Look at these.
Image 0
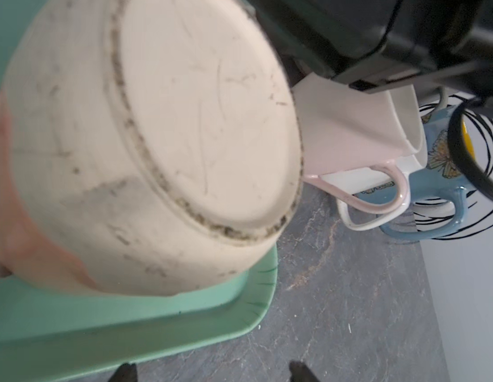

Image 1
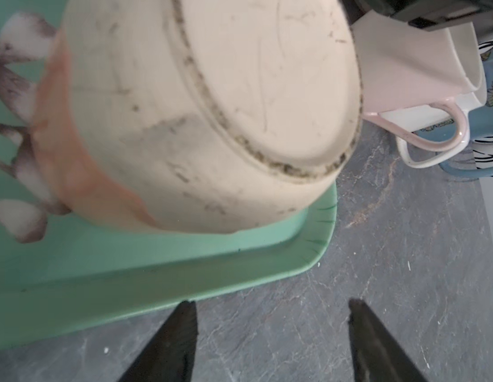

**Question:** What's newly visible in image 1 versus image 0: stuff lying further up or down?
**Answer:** down

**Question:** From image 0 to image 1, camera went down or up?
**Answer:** down

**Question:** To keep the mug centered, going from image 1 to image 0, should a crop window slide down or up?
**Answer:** down

